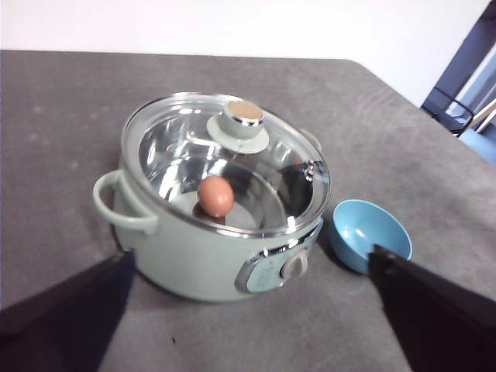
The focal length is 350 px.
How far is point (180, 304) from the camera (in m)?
0.399
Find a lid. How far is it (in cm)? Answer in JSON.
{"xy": [183, 139], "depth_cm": 45.3}
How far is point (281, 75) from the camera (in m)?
0.925
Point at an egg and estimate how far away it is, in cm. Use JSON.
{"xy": [215, 195], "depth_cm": 42.3}
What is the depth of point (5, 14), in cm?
63.2
